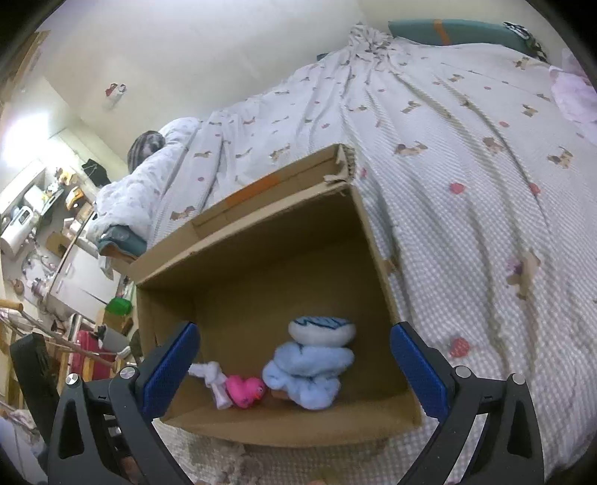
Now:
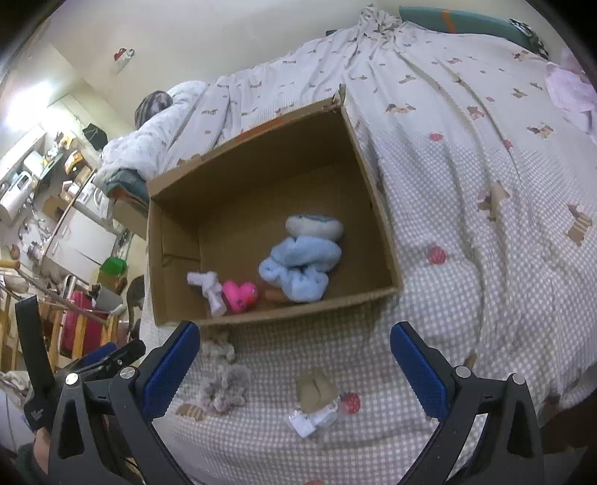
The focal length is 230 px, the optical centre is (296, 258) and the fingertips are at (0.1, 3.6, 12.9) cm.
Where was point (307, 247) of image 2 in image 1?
[314, 360]
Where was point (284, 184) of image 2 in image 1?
[286, 266]
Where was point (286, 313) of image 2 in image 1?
[295, 443]
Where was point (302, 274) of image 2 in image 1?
[310, 382]
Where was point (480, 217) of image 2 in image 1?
[509, 295]
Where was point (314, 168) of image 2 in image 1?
[319, 247]
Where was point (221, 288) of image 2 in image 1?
[225, 380]
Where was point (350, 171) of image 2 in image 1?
[361, 253]
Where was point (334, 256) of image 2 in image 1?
[346, 363]
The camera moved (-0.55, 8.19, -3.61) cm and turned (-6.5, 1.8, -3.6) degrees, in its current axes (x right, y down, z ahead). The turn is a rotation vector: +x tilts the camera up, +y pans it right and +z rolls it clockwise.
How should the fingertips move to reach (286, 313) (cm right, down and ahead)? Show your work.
In image 1: (295, 443)
Lens distortion: too large to triangulate
Estimated depth ≈ 18.9 cm
Right of the camera = (x − centre x) × depth / focal length = (286 − 296) × 18.9 / 230 = -0.8 cm
Down from the camera = (y − centre y) × depth / focal length = (313 − 258) × 18.9 / 230 = 4.5 cm
Offset = (right, down, depth) − fingertips = (-0.8, 4.5, 18.9) − (0.1, 3.6, 12.9) = (-0.9, 0.9, 6.0) cm
Would closing now pinch that exact spot? no
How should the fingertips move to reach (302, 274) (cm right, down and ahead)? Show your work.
In image 1: (310, 382)
Lens distortion: too large to triangulate
Estimated depth ≈ 25.2 cm
Right of the camera = (x − centre x) × depth / focal length = (302 − 296) × 25.2 / 230 = 0.7 cm
Down from the camera = (y − centre y) × depth / focal length = (274 − 258) × 25.2 / 230 = 1.8 cm
Offset = (right, down, depth) − fingertips = (0.7, 1.8, 25.2) − (0.1, 3.6, 12.9) = (0.6, -1.8, 12.3) cm
Would closing now pinch that exact spot? no
